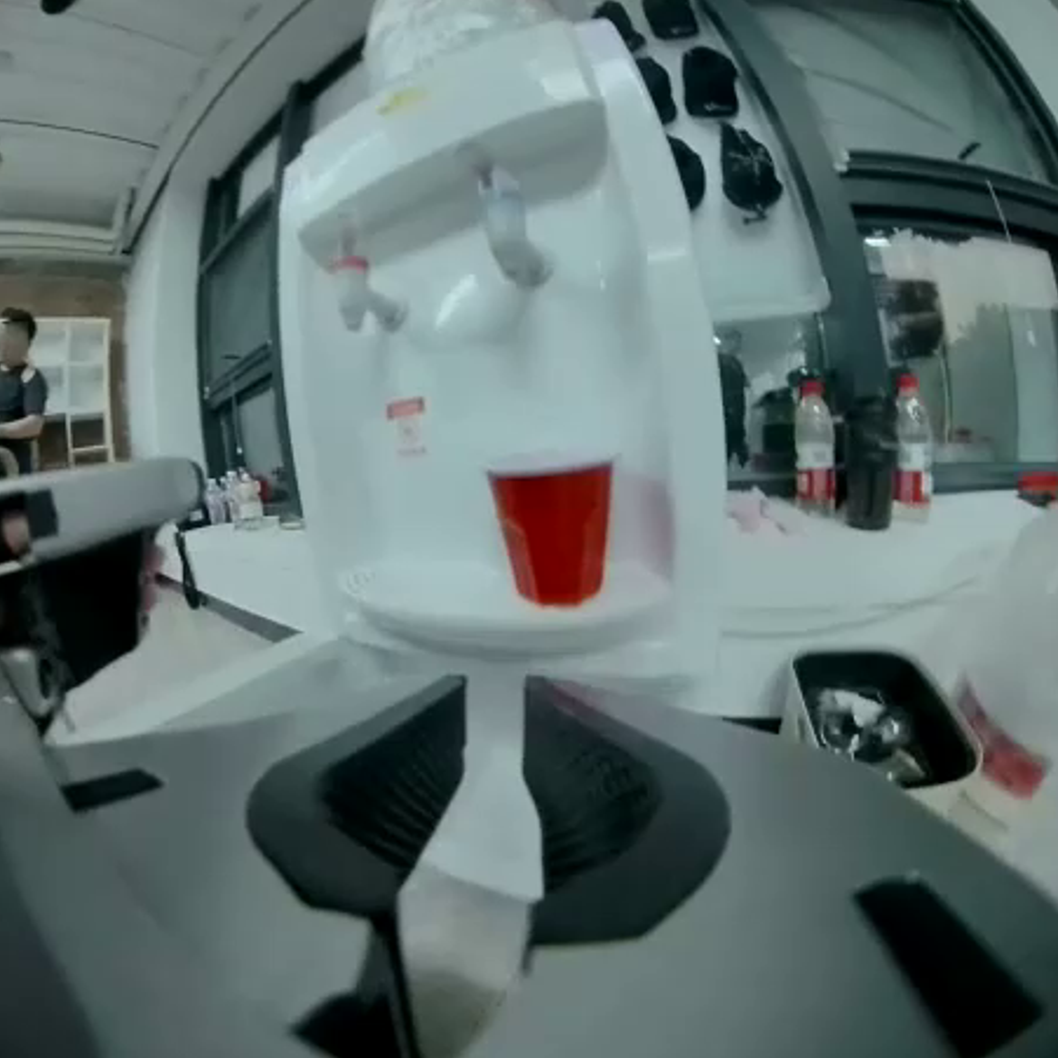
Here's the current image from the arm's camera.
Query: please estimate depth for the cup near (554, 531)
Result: 15.9 cm
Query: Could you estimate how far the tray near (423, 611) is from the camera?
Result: 19.7 cm
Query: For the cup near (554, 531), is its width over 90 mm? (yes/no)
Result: no
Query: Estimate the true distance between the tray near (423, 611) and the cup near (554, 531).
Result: 9.3 cm
